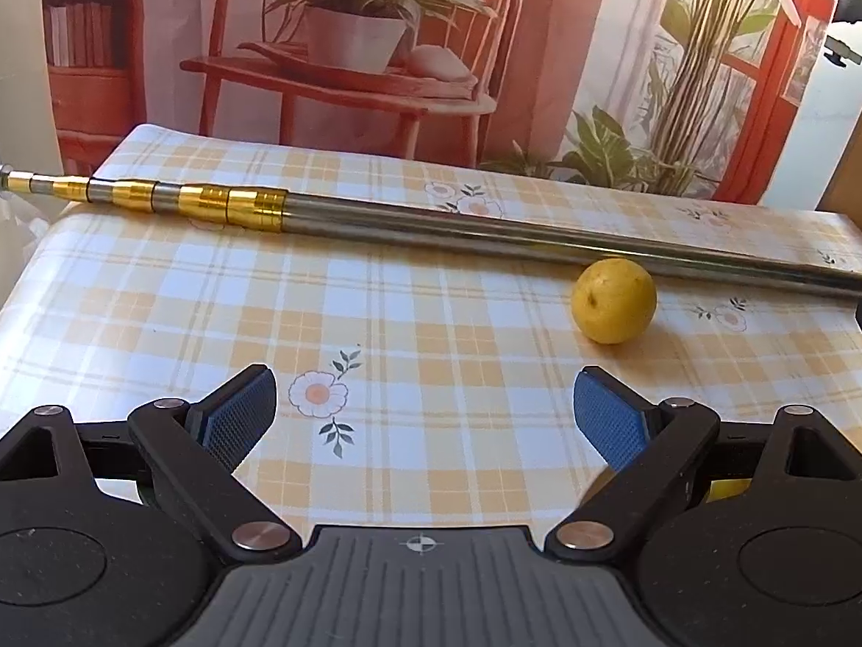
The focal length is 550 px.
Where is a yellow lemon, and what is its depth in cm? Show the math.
Location: (615, 302)
Edge pixels: (590, 340), (636, 262)
Size in pixels = sqrt((636 - 590)^2 + (340 - 262)^2) = 91 px
Real size ≈ 5.7 cm
Depth = focal length * real size / size in pixels = 550 * 5.7 / 91 = 34.5 cm
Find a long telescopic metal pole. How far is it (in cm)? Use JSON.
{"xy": [507, 235], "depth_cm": 39.2}
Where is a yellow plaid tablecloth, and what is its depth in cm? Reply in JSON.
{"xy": [404, 305], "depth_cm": 35.0}
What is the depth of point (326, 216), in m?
0.380
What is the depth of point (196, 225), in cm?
37.8
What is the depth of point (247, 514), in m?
0.064
